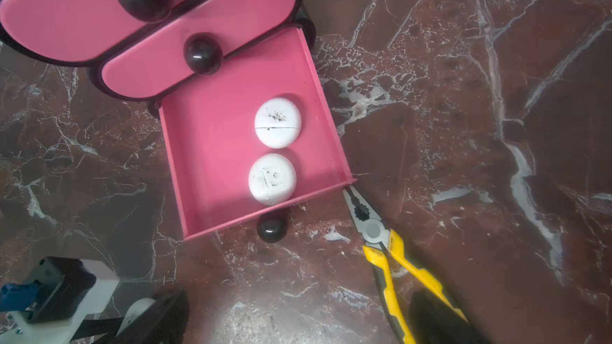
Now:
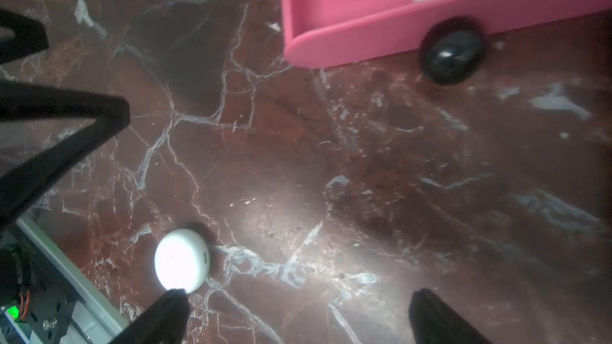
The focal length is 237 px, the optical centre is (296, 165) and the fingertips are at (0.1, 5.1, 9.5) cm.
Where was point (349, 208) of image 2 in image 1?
[247, 324]
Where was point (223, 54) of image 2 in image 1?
[151, 229]
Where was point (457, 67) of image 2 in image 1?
[275, 235]
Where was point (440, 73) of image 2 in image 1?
[268, 240]
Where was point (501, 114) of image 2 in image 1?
[313, 246]
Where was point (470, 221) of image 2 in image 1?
[314, 315]
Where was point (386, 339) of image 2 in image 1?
out of view
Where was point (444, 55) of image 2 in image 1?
[267, 231]
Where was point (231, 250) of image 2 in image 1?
out of view
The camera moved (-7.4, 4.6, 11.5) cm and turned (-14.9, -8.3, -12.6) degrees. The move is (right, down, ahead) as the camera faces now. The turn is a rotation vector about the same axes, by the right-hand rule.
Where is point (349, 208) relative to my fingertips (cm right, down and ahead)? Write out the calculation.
Same point in image 1: (247, 324)
Lens distortion: small
With the camera's turn undone = (247, 324) rotated by (14.9, 8.3, 12.6) degrees = (263, 236)
Disparity in x = 263 − 349 = -86 px
Pixels from centre = 263 − 296 = -33 px
Depth = (focal length × move right − pixels from centre × move ahead) / disparity = (237 × (-7.4) − (-33) × 11.5) / (-86) = (-1753.8 − (-379.5)) / (-86) = -1374.3 / (-86) = 16.0 cm
Right of the camera ≈ 3.6 cm
Down from the camera ≈ 2.7 cm
From the fingertips = (right, down, depth) − fingertips = (3.6, 2.7, 16.0) − (0.1, 5.1, 9.5) = (3.5, -2.4, 6.5) cm
Would closing now pinch that exact spot? no
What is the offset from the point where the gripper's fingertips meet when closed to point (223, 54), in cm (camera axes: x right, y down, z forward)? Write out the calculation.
Same point in image 1: (151, 229)
Lens distortion: small, but non-square pixels can throw off triangulation
Estimated depth ≈ 20.1 cm
Right of the camera ≈ -6.2 cm
Down from the camera ≈ -8.8 cm
From the fingertips = (right, down, depth) − fingertips = (-6.2, -8.8, 20.1) − (0.1, 5.1, 9.5) = (-6.3, -13.9, 10.6) cm
Would closing now pinch that exact spot? no
